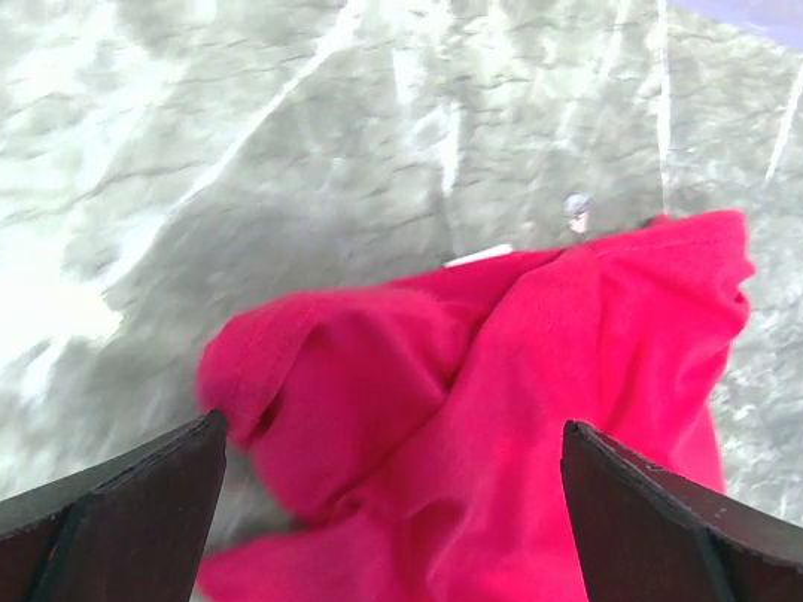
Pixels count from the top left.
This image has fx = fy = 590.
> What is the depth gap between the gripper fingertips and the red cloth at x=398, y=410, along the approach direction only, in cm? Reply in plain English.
Moving straight along its axis, the tool tip reaches the level of the red cloth at x=398, y=410 after 2.5 centimeters.
